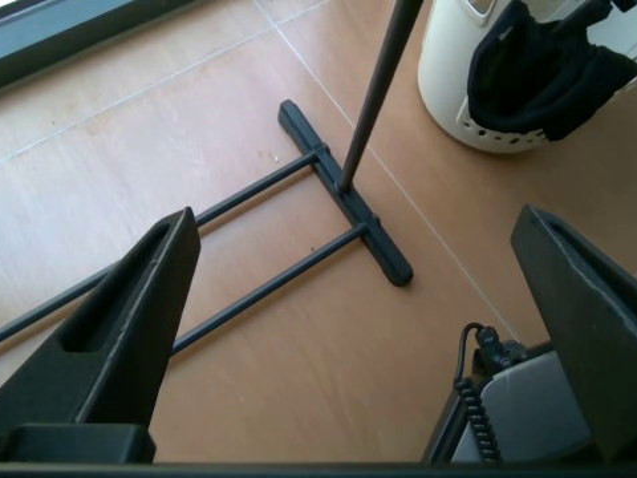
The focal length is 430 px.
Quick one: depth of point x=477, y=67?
Roughly 490 millimetres
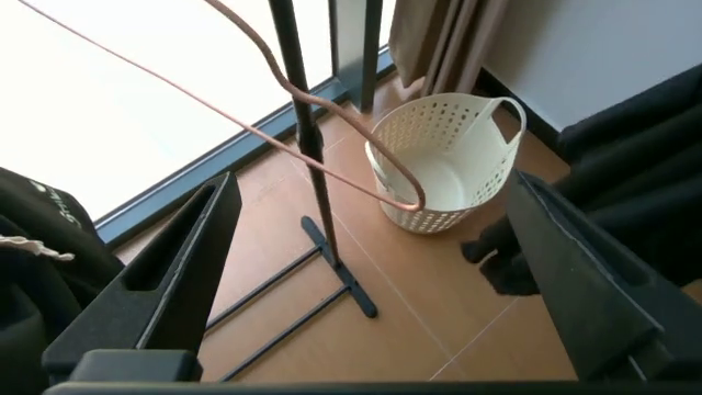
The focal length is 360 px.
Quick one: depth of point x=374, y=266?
Roughly 1249 millimetres
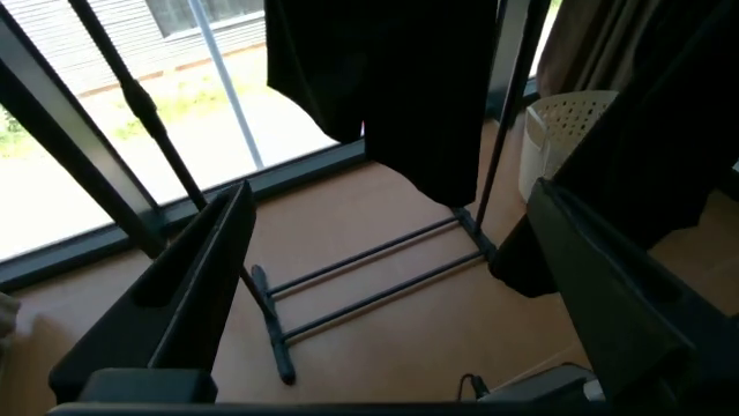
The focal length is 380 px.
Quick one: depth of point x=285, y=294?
Roughly 1310 millimetres
